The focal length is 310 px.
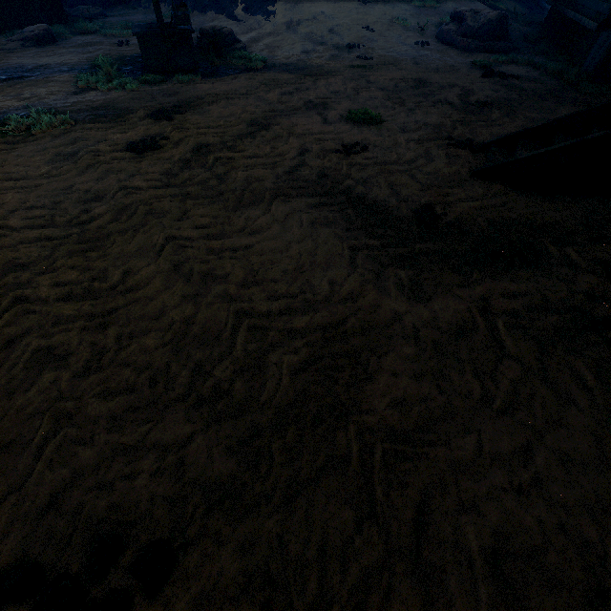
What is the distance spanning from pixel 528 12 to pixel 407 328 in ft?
83.2

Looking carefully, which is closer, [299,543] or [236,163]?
[299,543]

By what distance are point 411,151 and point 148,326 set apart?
4.58 metres

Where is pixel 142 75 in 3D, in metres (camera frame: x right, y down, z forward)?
(-4.16, -5.86, 7.80)

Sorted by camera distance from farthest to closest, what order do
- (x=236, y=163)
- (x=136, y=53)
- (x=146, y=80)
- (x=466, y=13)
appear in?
(x=466, y=13), (x=136, y=53), (x=146, y=80), (x=236, y=163)

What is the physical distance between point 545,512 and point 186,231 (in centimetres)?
360

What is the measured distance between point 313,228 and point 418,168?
7.17 feet

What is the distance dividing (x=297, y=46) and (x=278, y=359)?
1257cm

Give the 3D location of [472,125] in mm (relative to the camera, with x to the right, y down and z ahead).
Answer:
(3063, -3309, 5617)

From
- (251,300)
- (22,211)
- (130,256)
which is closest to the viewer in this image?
(251,300)

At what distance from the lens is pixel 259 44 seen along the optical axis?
34.7 ft

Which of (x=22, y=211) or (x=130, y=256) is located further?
(x=22, y=211)

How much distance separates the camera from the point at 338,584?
1381 millimetres

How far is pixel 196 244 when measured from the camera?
323cm

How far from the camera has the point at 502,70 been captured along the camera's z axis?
887 cm

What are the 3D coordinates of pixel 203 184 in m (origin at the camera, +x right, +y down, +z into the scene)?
(-1.35, -1.61, 4.07)

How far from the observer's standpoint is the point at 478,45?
1066cm

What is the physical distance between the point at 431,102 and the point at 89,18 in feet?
51.2

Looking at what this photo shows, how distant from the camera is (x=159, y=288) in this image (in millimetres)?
2818

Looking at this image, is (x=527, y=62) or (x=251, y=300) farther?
(x=527, y=62)

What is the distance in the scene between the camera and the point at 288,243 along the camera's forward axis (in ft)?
10.8

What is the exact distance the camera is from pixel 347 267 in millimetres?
3041

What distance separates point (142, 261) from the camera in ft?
10.0
